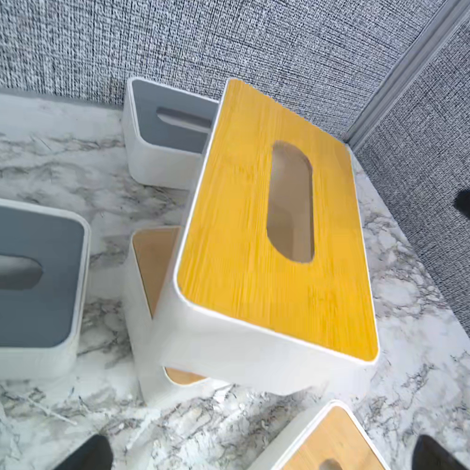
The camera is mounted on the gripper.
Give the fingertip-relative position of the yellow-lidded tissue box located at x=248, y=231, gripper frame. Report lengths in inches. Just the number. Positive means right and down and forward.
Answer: [-0.1, -1.1, 4.2]
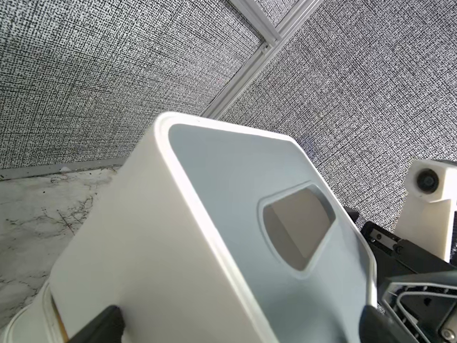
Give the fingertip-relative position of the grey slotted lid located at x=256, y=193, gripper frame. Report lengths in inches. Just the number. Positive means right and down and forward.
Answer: [0.4, -1.3, 1.4]
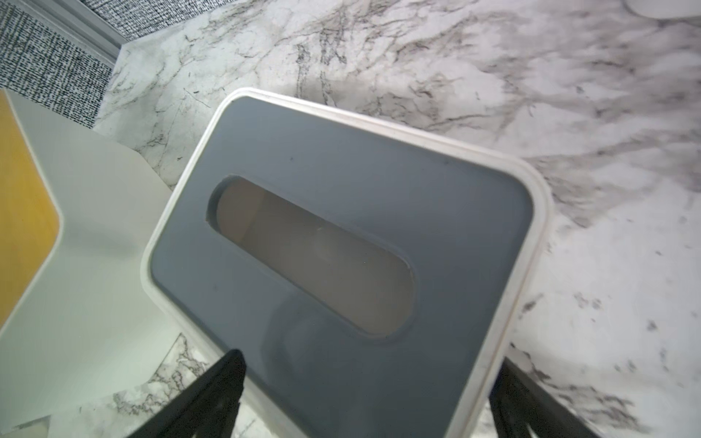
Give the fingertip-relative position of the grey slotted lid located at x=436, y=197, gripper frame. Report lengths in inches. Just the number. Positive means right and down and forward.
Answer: [1.1, -2.2, 0.7]
